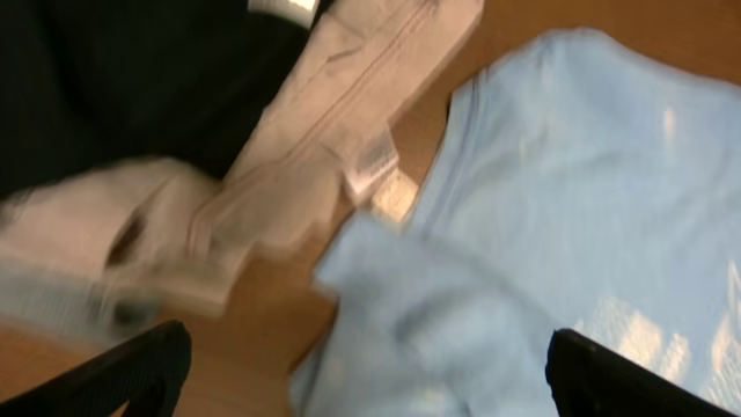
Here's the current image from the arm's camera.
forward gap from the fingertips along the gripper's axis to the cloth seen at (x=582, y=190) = 15.9 centimeters
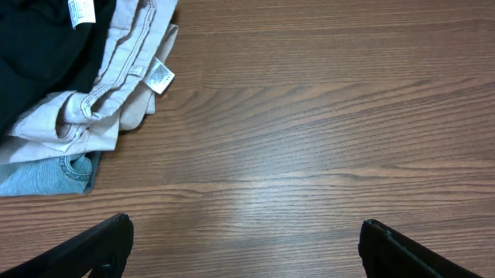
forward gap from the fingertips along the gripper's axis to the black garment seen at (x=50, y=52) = 17.7 centimeters
